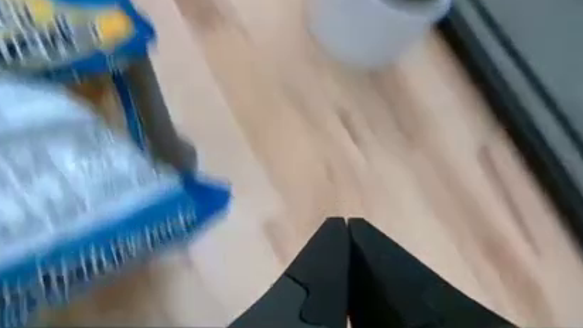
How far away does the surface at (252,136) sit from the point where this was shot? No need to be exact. 33 cm, roughly.
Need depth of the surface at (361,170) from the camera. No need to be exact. About 34 cm from the camera.
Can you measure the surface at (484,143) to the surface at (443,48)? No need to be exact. 11 cm or so.
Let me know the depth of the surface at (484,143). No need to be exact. The camera is 35 cm from the surface at (484,143).
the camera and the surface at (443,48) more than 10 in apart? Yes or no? Yes.
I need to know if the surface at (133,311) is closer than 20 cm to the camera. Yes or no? No.
